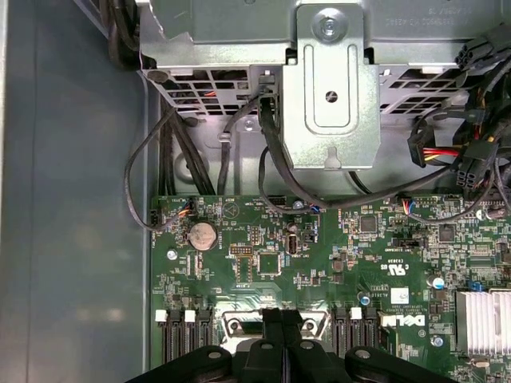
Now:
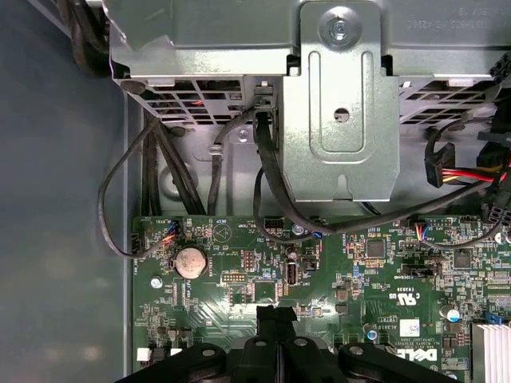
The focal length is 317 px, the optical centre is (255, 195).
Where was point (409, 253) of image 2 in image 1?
[399, 228]
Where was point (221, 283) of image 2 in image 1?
[229, 255]
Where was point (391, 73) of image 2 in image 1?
[373, 62]
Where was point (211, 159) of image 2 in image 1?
[221, 146]
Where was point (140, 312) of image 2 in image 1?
[158, 281]
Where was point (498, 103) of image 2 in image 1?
[470, 90]
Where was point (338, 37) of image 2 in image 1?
[328, 33]
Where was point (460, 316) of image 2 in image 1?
[445, 285]
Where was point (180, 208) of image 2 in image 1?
[193, 190]
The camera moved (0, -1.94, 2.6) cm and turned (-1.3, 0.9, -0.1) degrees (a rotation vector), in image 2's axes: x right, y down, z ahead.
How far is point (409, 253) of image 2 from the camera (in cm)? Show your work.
In image 1: (399, 228)
Lens distortion: small
Corrected for the turn = (399, 228) rotated by (1.3, -0.9, 0.1) degrees = (393, 221)
Parallax in y = 221 − 253 = -32 px
Pixels from centre = 221 − 195 = 26 px
Depth = (focal length × move down − pixels from centre × move ahead) / parallax = (317 × (-1.94) − 26 × 2.6) / (-32) = (-614.98 − 67.6) / (-32) = -682.58 / (-32) = 21.3 cm
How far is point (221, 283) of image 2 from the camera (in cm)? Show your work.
In image 1: (229, 255)
Lens distortion: small
Corrected for the turn = (229, 255) rotated by (1.3, -0.9, 0.1) degrees = (224, 248)
Parallax in y = 248 − 283 = -35 px
Pixels from centre = 248 − 195 = 53 px
Depth = (focal length × move down − pixels from centre × move ahead) / parallax = (317 × (-1.94) − 53 × 2.6) / (-35) = (-614.98 − 137.8) / (-35) = -752.78 / (-35) = 21.5 cm
